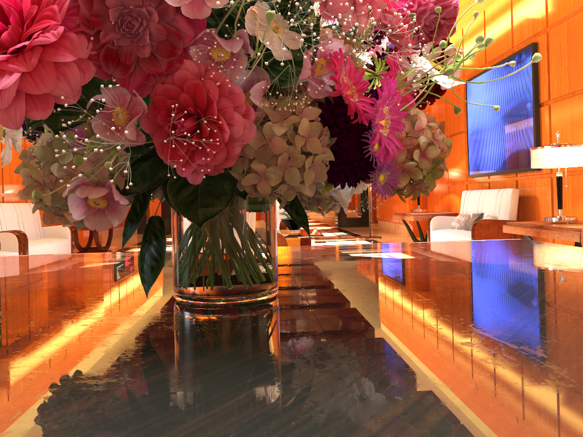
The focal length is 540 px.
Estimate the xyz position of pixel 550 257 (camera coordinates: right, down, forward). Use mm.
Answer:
(522, 78, 1100)

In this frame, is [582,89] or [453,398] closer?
[453,398]

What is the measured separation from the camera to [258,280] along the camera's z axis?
2.27ft

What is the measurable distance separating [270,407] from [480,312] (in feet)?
1.11

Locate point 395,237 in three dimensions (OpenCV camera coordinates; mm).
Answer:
(2239, 407, 11734)

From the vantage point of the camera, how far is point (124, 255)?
1379 mm

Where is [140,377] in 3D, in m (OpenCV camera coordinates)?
(-0.11, 0.12, 0.41)

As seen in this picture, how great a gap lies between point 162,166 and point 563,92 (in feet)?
19.7

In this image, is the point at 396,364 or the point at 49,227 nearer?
the point at 396,364

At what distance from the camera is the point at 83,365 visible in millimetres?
446

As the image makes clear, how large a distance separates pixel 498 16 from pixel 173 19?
24.8ft

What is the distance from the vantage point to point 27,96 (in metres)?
0.47

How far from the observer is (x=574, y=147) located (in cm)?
452

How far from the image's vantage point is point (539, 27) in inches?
238

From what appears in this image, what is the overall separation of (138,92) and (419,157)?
33cm

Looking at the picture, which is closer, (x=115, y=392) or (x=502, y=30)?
(x=115, y=392)

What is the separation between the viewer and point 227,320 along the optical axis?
60 cm

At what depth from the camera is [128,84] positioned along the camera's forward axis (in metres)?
0.50

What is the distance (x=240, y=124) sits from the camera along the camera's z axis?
0.49 m

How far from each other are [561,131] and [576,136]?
275mm

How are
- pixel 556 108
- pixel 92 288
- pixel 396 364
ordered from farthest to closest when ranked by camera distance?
pixel 556 108 → pixel 92 288 → pixel 396 364

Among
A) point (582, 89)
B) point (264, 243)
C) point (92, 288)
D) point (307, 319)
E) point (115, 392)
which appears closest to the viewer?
point (115, 392)

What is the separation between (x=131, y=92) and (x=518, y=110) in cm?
676
